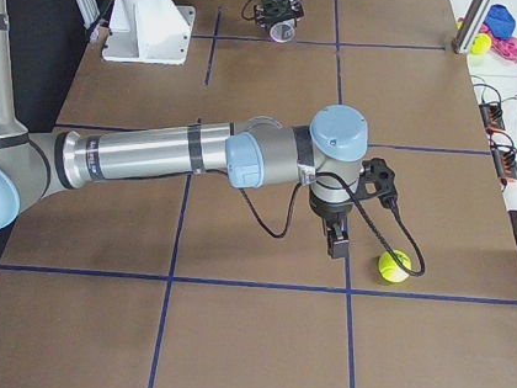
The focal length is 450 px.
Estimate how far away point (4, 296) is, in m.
0.999
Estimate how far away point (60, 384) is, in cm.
90.1
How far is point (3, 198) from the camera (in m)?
0.570
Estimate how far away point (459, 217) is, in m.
1.111
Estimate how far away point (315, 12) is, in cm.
155.4
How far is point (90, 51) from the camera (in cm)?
144.2
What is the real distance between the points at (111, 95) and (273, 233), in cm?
64.4
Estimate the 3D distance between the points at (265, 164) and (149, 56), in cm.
92.8
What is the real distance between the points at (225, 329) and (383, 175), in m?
0.488
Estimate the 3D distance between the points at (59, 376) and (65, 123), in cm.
65.4
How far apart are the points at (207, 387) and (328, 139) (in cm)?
60.2
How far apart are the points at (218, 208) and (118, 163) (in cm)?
43.2
